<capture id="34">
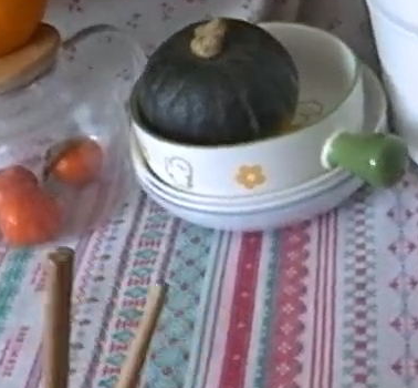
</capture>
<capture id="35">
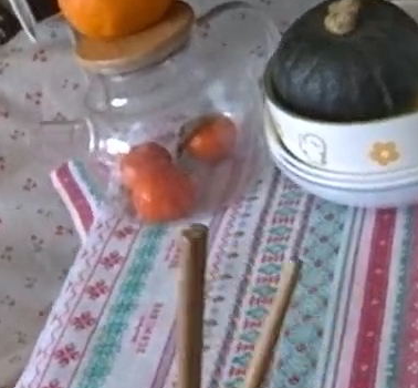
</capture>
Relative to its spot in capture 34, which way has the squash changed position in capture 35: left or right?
Right.
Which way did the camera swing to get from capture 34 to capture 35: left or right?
Left.
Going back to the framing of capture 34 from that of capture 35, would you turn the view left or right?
Right.
